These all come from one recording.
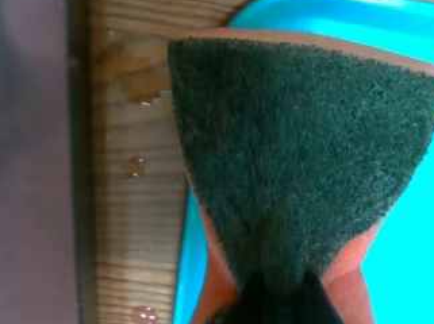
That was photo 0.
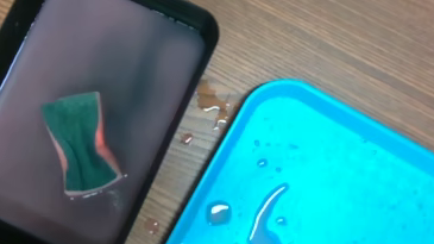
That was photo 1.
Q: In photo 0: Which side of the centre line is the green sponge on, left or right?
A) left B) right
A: B) right
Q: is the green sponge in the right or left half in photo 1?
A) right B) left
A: B) left
